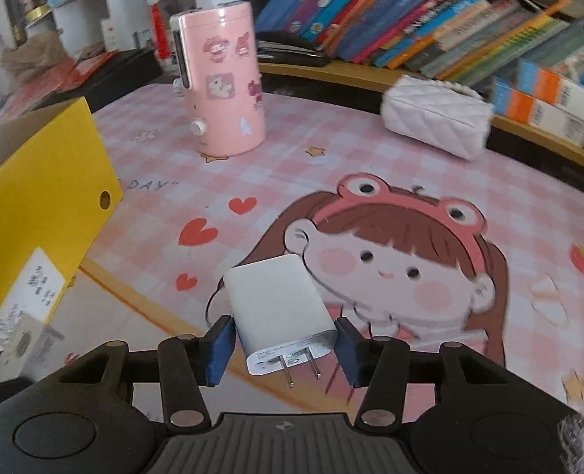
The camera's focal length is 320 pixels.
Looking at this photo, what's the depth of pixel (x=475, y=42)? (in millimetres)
approximately 340 millimetres
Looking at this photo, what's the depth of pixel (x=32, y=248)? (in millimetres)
approximately 188 millimetres
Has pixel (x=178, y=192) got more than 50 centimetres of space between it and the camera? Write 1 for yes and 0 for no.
0
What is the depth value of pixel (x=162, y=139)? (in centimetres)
approximately 39.3 centimetres
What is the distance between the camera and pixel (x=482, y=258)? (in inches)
approximately 9.1 inches
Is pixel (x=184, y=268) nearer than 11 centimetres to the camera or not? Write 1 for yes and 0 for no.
0
